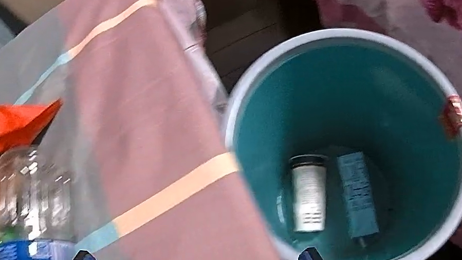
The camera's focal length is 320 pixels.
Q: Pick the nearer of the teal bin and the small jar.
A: teal bin
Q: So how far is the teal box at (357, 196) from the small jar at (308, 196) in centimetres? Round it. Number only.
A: 7
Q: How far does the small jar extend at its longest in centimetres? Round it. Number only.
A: 11
